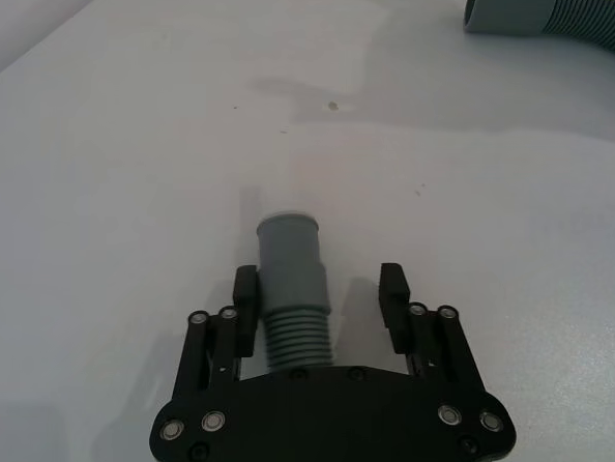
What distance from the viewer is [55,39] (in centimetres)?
27.2

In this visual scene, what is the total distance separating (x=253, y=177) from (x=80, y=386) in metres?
0.12

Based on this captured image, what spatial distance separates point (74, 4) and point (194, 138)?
0.16m

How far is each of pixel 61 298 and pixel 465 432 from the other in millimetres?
177

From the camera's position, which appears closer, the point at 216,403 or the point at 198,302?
the point at 216,403

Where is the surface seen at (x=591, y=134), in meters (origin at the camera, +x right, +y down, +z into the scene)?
(0.161, -0.055, 0.230)

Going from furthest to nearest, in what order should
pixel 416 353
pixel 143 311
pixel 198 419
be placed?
pixel 143 311 > pixel 416 353 > pixel 198 419

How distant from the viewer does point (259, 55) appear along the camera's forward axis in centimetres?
26.3

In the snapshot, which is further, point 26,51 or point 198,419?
point 26,51

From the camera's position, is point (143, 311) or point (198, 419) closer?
point (198, 419)

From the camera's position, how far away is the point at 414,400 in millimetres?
104

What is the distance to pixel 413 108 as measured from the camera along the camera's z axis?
0.787 ft

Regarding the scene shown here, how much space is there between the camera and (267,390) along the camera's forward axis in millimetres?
108

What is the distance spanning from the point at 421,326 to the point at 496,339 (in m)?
0.06

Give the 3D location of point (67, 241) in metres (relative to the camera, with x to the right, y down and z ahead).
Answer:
(-0.119, 0.005, 0.200)

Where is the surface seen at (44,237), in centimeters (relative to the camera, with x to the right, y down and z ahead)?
(-13.2, 0.3, 20.1)

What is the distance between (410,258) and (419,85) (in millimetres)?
117

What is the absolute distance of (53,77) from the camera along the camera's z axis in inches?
10.05

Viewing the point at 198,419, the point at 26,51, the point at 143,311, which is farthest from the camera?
the point at 26,51

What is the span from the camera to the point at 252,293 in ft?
0.51

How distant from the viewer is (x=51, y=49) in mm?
267

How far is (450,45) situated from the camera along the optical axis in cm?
26.5
